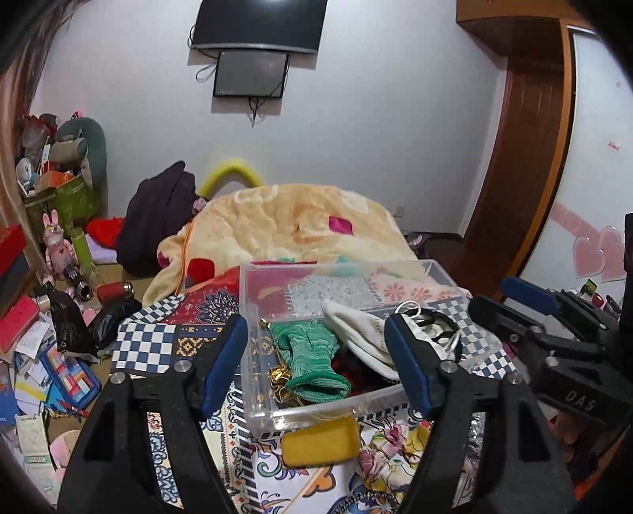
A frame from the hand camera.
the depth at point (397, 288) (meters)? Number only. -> 0.32
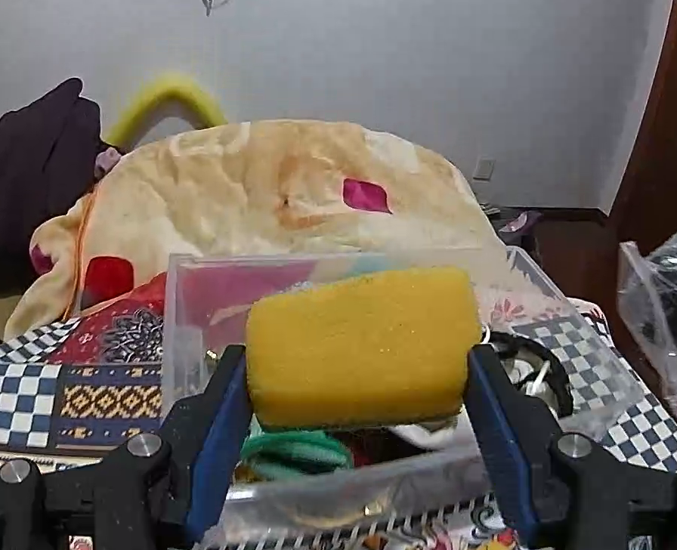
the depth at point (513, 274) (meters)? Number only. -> 0.34
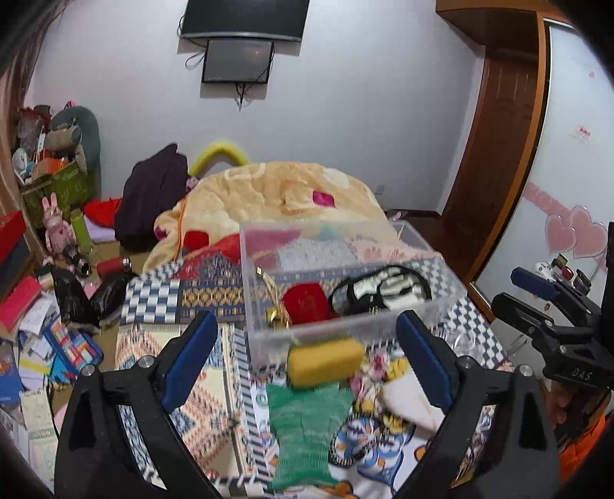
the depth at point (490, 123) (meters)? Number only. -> 1.43
